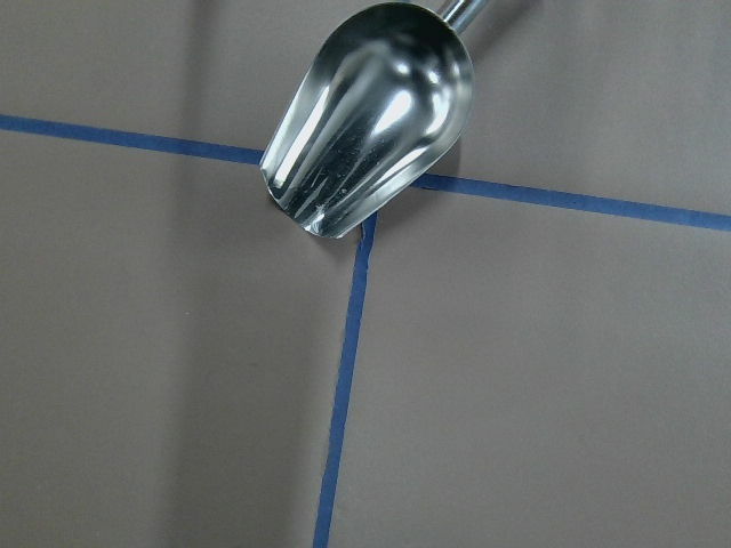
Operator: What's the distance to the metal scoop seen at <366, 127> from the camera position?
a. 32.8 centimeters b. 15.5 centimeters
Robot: a
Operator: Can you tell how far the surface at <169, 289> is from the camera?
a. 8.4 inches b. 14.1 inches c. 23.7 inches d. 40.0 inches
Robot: b
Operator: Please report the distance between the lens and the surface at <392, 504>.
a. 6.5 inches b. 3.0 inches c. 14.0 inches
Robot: c
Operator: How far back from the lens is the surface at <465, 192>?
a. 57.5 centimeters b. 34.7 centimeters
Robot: b
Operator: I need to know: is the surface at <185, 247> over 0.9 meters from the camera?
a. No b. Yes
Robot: a
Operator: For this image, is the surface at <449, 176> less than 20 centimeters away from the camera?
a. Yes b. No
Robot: b
